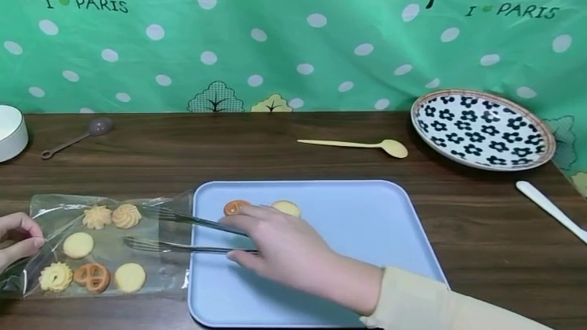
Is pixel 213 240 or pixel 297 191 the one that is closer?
pixel 213 240

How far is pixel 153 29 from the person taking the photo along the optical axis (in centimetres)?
50.4

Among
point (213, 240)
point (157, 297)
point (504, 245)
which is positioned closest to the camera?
point (157, 297)

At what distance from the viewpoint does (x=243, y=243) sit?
49.2 cm

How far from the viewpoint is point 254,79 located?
0.63 metres

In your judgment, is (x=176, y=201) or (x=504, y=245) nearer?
(x=176, y=201)

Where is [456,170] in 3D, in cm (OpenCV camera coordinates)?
(24.6, 0.8, 64.3)

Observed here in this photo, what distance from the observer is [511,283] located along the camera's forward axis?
52.5 centimetres

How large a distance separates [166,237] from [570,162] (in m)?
0.61

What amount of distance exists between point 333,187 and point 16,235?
1.456 ft

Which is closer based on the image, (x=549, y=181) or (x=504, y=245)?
(x=504, y=245)

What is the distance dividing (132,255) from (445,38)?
59.1 cm

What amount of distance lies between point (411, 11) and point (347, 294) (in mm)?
442

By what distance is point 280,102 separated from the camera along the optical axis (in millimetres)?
680

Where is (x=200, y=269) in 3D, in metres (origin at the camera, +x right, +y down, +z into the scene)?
(-0.116, 0.147, 0.459)

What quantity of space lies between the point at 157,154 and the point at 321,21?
33.5 cm

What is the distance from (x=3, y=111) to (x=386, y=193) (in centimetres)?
61.9

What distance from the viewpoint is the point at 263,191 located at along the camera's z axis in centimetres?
55.0

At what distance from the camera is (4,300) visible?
1.300 ft

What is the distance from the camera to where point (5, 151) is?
510 millimetres

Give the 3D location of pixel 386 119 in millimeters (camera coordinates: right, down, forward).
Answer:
(164, -93, 719)

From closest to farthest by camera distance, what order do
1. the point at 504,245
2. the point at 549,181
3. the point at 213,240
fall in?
1. the point at 213,240
2. the point at 504,245
3. the point at 549,181

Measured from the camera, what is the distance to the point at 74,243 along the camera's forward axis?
1.510 feet
